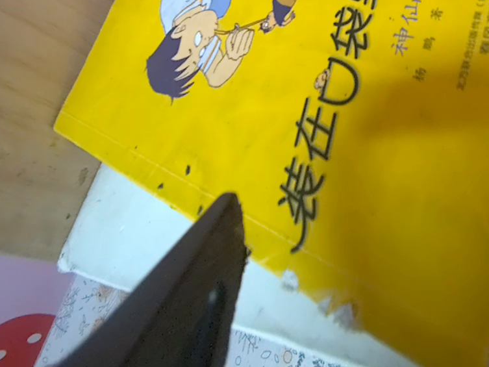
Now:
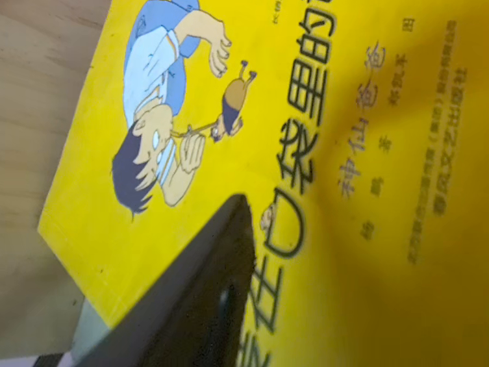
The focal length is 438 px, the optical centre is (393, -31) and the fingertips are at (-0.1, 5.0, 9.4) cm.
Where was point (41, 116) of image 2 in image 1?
[67, 32]
